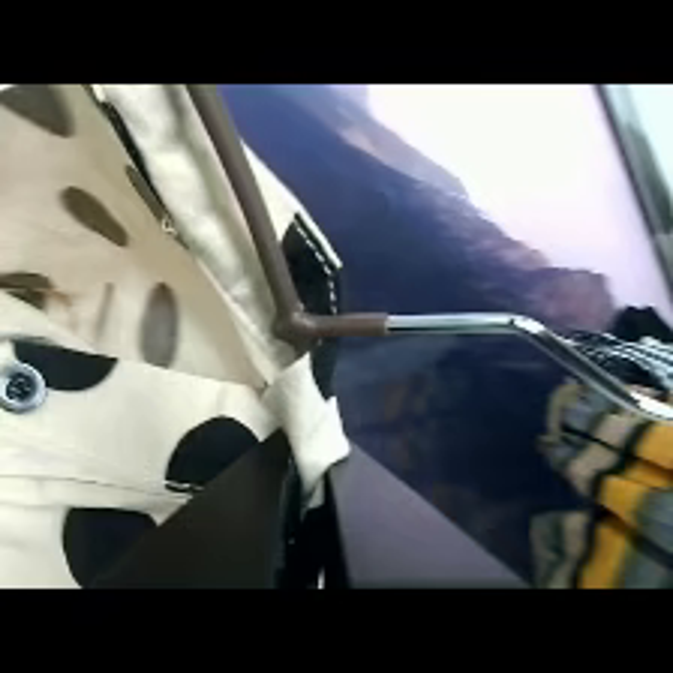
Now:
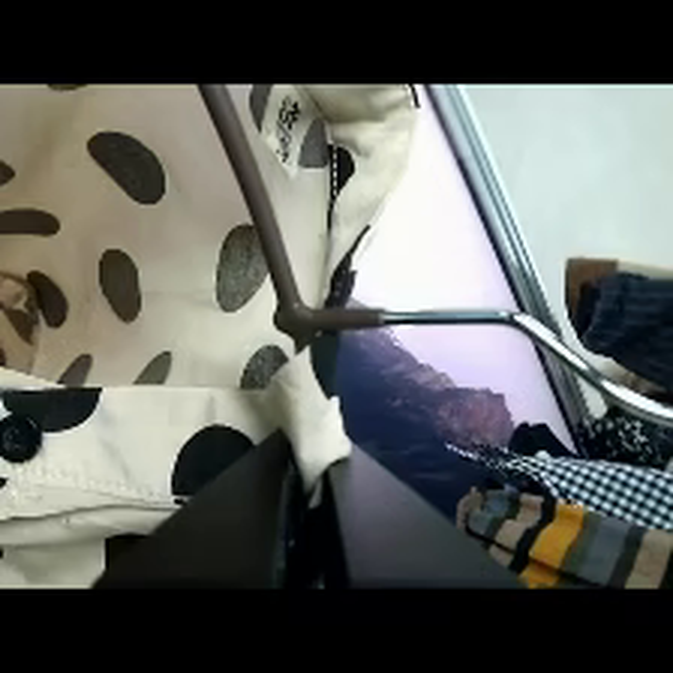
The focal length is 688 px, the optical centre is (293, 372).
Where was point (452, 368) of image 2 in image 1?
[548, 243]
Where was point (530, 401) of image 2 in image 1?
[639, 281]
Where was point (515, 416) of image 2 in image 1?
[619, 298]
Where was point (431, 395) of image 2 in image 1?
[522, 275]
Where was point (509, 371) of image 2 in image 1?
[614, 247]
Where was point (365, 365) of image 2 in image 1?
[447, 240]
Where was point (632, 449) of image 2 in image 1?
out of view
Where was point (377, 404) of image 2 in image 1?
[460, 285]
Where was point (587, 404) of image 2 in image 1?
out of view
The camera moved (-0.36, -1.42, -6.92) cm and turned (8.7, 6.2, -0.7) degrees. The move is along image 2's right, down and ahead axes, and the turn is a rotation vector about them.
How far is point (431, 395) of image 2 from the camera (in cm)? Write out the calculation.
In image 1: (522, 275)
Lens distortion: small
With the camera's turn undone = (522, 275) rotated by (-8.7, -6.2, 0.7) degrees = (441, 384)
Shift in y = 384 - 395 = -11 px
Pixels from centre = 384 - 372 = 12 px
Depth = (focal length · move down - pixels from centre · move ahead) / shift = (688 · (-1.42) - 12 · (-6.92)) / (-11) = (-976.96 - (-83.04)) / (-11) = -893.92 / (-11) = 81.3 cm
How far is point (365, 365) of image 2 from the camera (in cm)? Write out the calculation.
In image 1: (447, 240)
Lens distortion: small
With the camera's turn undone = (447, 240) rotated by (-8.7, -6.2, 0.7) degrees = (369, 349)
Shift in y = 349 - 365 = -16 px
Pixels from centre = 349 - 372 = -23 px
Depth = (focal length · move down - pixels from centre · move ahead) / shift = (688 · (-1.42) - (-23) · (-6.92)) / (-16) = (-976.96 - 159.16) / (-16) = -1136.12 / (-16) = 71.0 cm
